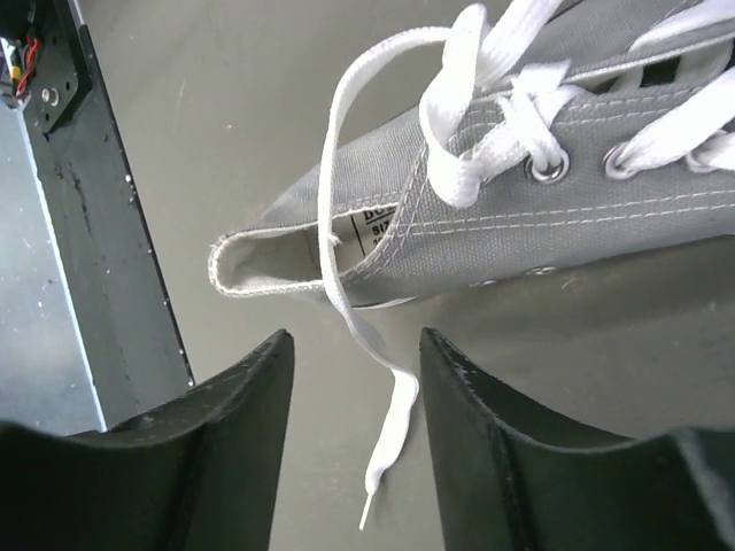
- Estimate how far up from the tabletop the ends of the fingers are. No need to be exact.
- 0.05 meters
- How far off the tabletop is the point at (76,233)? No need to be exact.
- 0.00 meters
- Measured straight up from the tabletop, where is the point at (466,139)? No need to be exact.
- 0.07 meters
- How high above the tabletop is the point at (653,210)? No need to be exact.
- 0.05 meters
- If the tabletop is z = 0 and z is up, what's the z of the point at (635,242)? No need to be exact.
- 0.05 meters
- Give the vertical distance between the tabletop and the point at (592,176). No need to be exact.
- 0.06 meters
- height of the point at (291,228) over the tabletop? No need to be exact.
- 0.06 meters
